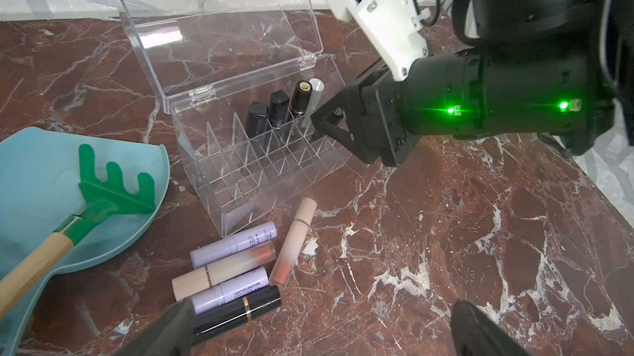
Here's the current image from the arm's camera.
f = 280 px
Is the green rake near (111, 189)'s pixel x-coordinate less than half the image width?
yes
Seen from the reverse side of a transparent slide of this photo, which side of the teal scoop near (14, 189) is the green rake near (111, 189) on: right or left?
left
